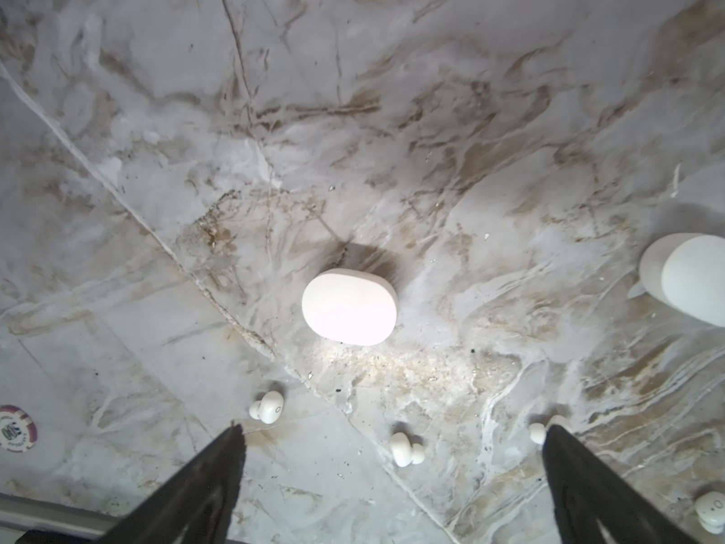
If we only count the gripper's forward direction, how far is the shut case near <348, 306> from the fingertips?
9.4 centimeters

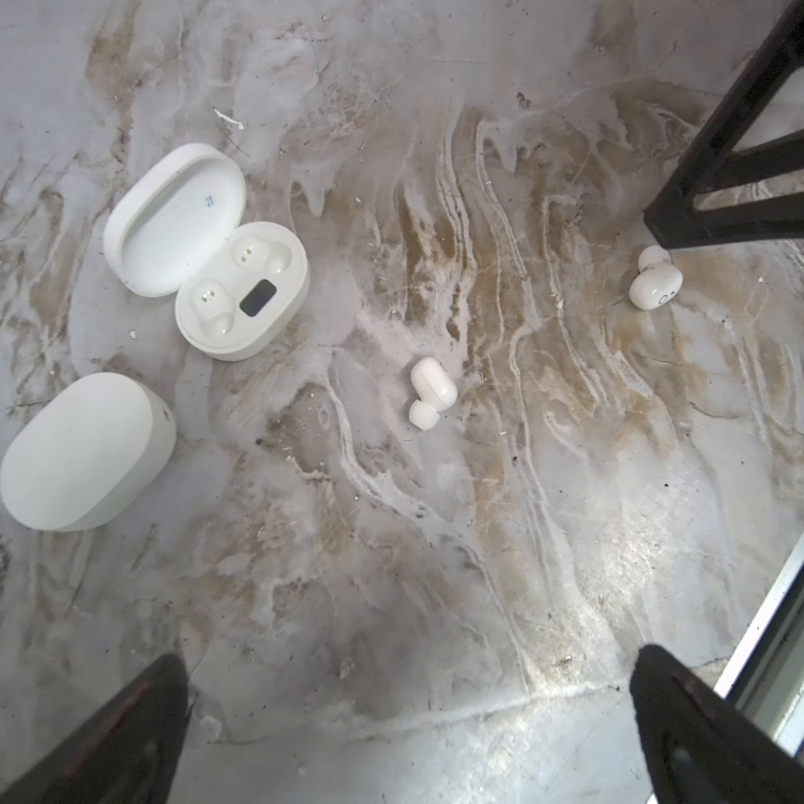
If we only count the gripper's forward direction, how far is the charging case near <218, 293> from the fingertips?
12.7 centimeters

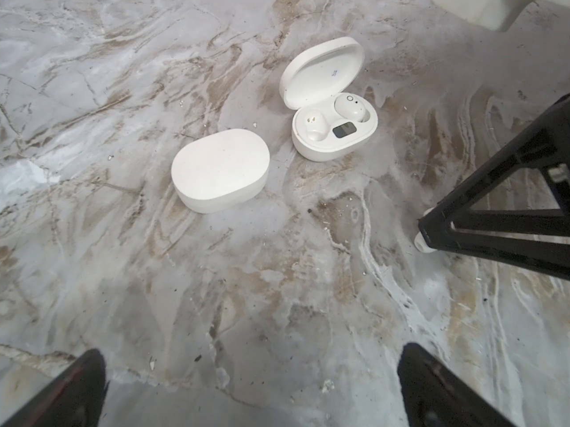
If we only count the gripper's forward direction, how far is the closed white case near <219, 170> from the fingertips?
9.9 centimeters

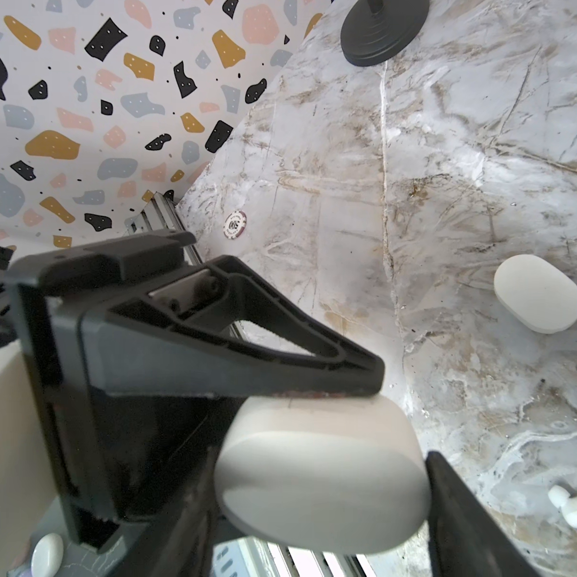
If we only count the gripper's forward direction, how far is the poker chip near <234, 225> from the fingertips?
38.3 centimeters

